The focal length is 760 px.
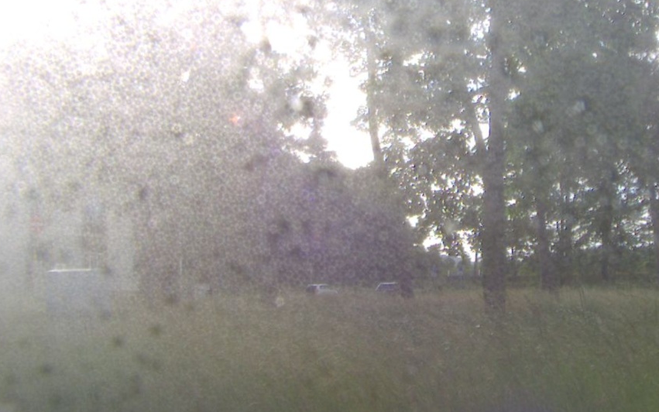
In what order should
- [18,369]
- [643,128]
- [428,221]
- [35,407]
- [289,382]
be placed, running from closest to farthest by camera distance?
1. [289,382]
2. [35,407]
3. [18,369]
4. [643,128]
5. [428,221]

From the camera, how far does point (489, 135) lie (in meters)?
19.0

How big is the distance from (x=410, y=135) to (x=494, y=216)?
3.90 metres

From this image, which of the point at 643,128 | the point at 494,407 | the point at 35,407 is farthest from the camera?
the point at 643,128

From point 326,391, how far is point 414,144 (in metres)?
16.4

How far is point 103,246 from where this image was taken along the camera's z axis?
55079 millimetres

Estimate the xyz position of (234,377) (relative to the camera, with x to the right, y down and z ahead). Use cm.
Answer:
(-56, 97, 446)

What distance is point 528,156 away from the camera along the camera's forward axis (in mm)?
19605

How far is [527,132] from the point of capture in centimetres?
1889

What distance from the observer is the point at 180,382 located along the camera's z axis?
482cm

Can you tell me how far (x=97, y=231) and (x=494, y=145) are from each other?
41172 mm

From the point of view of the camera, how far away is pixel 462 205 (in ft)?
69.9

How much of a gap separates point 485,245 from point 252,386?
1465cm

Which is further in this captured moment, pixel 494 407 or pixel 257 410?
pixel 257 410

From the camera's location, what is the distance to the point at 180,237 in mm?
26950

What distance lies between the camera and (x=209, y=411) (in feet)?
15.4

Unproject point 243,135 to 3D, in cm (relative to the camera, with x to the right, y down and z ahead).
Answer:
(-281, -222, 2601)

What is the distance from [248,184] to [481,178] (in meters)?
9.84

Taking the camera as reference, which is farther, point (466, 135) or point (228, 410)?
point (466, 135)

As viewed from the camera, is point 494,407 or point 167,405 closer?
point 494,407

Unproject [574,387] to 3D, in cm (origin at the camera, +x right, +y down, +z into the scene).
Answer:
(122, 87, 364)

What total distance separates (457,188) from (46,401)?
1658cm

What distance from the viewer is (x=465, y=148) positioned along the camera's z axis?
1872 cm
